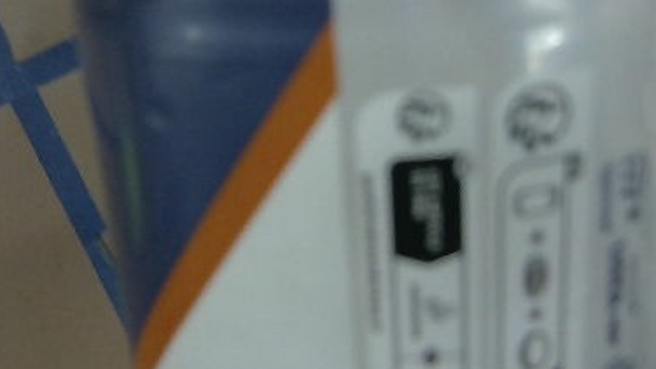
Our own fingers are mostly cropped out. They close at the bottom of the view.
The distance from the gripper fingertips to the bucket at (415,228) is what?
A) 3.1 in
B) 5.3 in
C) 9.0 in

A) 3.1 in

